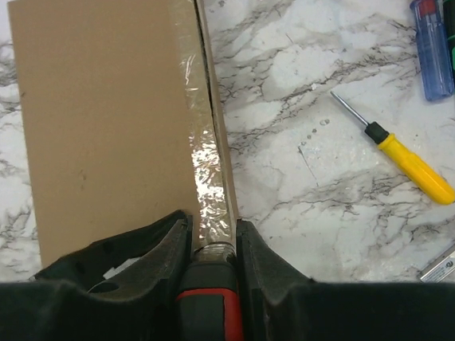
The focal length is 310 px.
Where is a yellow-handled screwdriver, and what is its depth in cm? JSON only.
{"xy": [409, 162], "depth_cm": 28.1}
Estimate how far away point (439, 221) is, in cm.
29.0
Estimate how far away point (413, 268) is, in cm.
29.2
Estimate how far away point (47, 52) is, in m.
0.281
